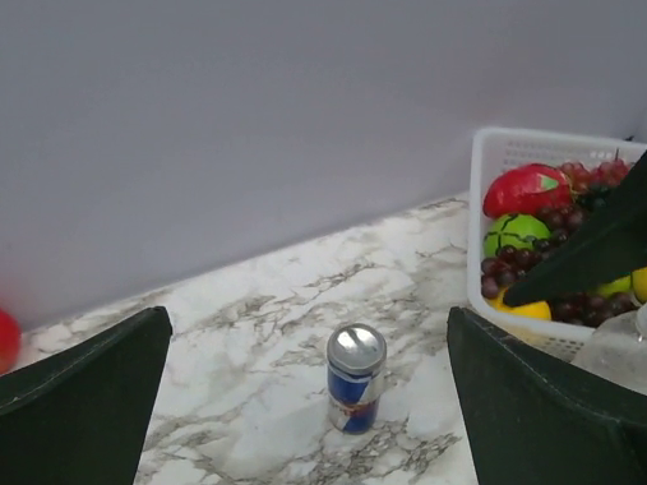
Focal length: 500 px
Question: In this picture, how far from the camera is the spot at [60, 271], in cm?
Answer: From the lens, the spot at [60, 271] is about 58.5 cm away.

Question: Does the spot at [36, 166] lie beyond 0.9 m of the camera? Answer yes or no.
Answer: No

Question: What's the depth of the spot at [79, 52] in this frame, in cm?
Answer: The camera sees the spot at [79, 52] at a depth of 43.8 cm.

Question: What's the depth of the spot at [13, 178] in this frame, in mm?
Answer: The spot at [13, 178] has a depth from the camera of 487 mm.

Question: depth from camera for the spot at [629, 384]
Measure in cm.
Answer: In this image, the depth of the spot at [629, 384] is roughly 39.8 cm.

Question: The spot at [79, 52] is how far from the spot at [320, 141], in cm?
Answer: The straight-line distance between the spot at [320, 141] and the spot at [79, 52] is 27.6 cm.

